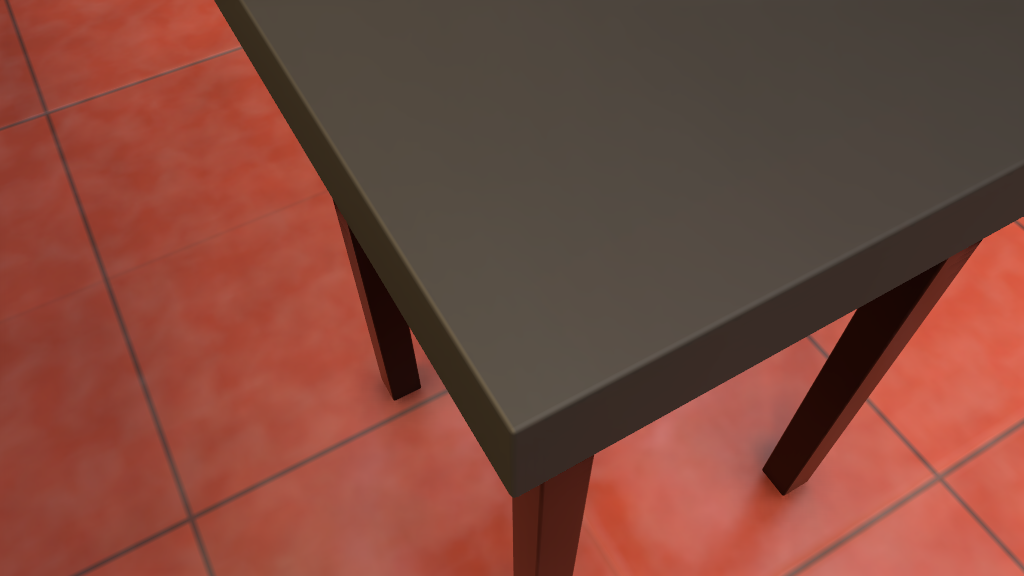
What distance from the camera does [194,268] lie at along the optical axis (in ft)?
2.928

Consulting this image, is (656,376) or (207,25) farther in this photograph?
(207,25)

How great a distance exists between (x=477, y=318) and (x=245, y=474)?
576 mm

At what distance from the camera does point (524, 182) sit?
0.286 meters

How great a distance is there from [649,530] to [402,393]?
260mm

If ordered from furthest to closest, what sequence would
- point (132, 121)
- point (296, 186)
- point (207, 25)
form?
1. point (207, 25)
2. point (132, 121)
3. point (296, 186)

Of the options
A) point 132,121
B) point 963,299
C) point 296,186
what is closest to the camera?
point 963,299

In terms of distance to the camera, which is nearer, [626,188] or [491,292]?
[491,292]

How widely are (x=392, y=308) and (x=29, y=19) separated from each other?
2.722ft

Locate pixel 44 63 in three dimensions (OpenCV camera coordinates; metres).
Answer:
(-0.616, -0.296, 1.091)

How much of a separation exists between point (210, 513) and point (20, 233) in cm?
42.6

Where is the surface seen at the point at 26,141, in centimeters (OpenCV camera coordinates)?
(-59.0, -17.8, 100.7)

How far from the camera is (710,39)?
1.084ft

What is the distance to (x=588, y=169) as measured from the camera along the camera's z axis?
0.950 ft

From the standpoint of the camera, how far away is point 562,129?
30.1 centimetres

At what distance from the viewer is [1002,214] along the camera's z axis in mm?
321

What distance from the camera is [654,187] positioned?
0.285 metres

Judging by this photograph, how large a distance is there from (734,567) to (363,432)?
1.155ft

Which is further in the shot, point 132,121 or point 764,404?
point 132,121

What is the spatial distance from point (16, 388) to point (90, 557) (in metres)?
0.205

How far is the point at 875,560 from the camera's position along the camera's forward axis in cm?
70.6

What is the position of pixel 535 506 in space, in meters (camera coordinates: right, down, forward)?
(0.012, 0.110, 0.416)

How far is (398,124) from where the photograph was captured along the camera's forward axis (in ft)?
0.995
